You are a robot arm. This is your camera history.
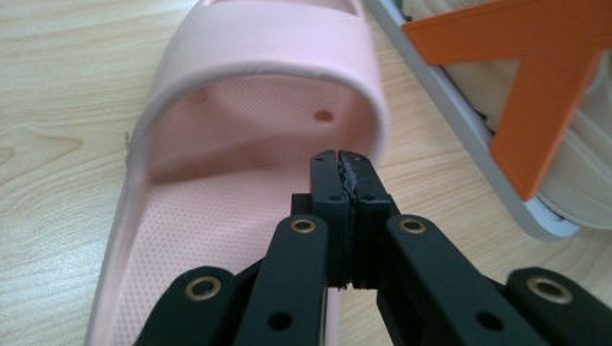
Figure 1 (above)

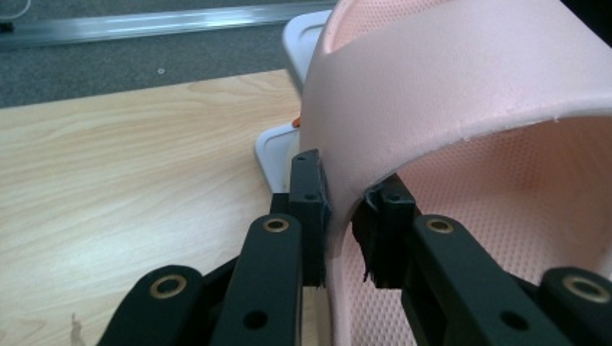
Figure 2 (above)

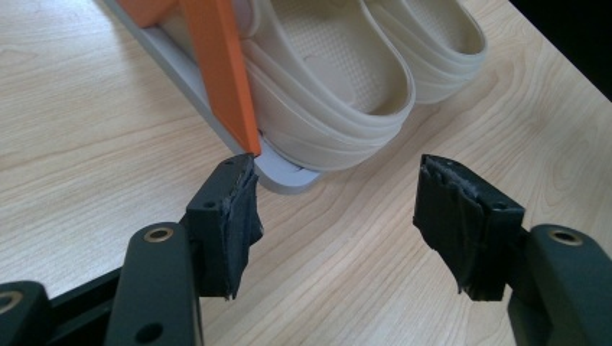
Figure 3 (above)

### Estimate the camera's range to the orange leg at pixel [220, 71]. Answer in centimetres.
15

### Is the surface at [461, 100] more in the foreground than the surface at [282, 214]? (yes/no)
no

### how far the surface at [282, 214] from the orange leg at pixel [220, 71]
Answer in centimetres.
8

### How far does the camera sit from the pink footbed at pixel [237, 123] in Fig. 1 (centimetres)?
16

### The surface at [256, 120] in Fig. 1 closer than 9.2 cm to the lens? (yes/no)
no

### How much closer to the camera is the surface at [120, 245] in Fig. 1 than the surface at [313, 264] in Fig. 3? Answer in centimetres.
5

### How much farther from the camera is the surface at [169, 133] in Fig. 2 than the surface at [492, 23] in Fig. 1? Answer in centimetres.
15

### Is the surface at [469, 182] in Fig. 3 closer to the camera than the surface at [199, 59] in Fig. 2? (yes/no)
yes

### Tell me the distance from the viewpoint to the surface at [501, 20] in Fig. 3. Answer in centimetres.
44

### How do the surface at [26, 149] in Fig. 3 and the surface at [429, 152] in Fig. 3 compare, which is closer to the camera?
surface at [26, 149] in Fig. 3

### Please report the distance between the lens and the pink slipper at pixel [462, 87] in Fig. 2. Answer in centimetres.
8

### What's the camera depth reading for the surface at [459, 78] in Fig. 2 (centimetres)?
8

